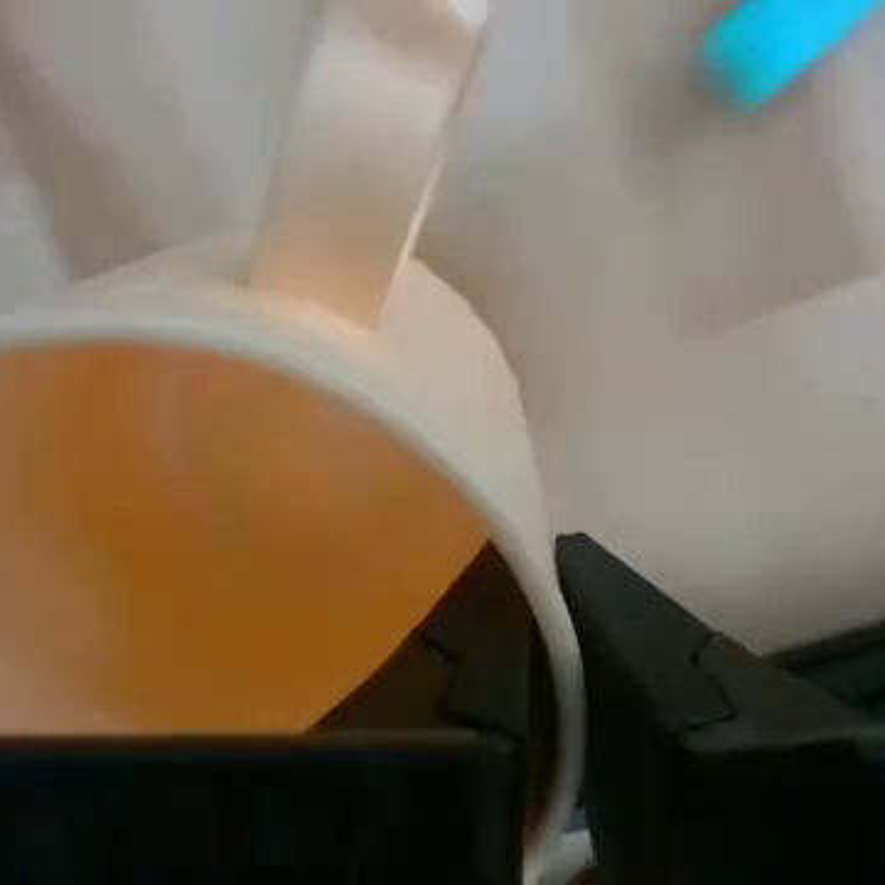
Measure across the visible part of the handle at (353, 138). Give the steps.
Actual size ≈ 1.3 cm
Edge pixels: (294, 119), (439, 167)
Size in the image = sqrt((439 - 294)^2 + (167 - 119)^2) = 153 px
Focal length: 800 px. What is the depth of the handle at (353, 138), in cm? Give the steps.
Depth = focal length * actual size / size in the image = 800 * 1.3 / 153 = 6.8 cm
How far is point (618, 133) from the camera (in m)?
0.18
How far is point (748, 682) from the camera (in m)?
0.07
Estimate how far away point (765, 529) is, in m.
0.20
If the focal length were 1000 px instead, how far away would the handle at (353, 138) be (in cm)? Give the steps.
Depth = focal length * actual size / size in the image = 1000 * 1.3 / 153 = 8.5 cm
